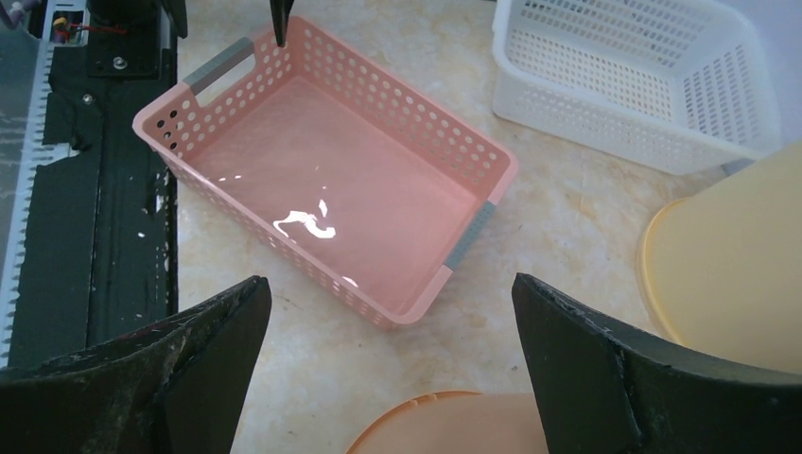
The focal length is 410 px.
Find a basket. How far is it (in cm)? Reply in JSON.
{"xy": [352, 174], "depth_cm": 45.7}
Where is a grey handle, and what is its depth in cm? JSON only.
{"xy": [237, 52], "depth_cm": 39.2}
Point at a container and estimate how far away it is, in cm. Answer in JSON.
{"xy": [720, 254], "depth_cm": 38.1}
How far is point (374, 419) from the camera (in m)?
0.357
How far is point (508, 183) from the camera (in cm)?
38.6
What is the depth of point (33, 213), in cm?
36.8
